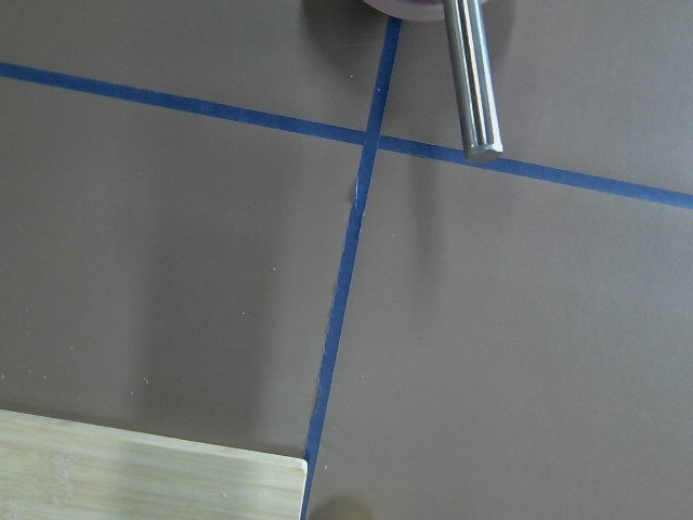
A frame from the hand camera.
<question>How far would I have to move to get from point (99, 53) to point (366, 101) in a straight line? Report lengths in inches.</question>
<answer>Approximately 7.6 inches.</answer>
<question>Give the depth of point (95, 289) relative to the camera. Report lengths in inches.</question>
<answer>Approximately 14.3 inches.</answer>
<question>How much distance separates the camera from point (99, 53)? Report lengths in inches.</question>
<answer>Approximately 14.0 inches.</answer>
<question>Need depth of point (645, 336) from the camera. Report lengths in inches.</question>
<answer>Approximately 14.5 inches.</answer>
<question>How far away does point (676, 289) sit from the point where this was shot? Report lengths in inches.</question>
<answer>Approximately 14.4 inches.</answer>
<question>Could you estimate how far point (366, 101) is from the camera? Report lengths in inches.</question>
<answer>Approximately 14.1 inches.</answer>
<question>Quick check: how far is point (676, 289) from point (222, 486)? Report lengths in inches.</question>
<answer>Approximately 14.1 inches.</answer>
